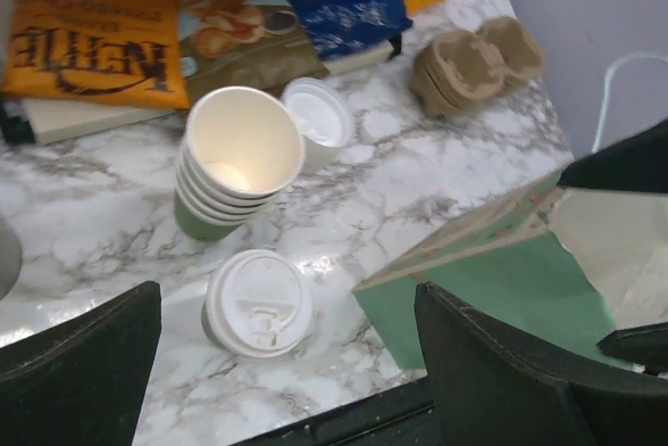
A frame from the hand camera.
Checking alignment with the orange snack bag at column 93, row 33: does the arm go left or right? Left
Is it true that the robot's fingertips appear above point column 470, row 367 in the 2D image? Yes
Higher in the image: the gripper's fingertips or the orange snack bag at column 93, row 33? The orange snack bag at column 93, row 33
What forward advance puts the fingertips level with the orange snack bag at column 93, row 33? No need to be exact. 13 inches
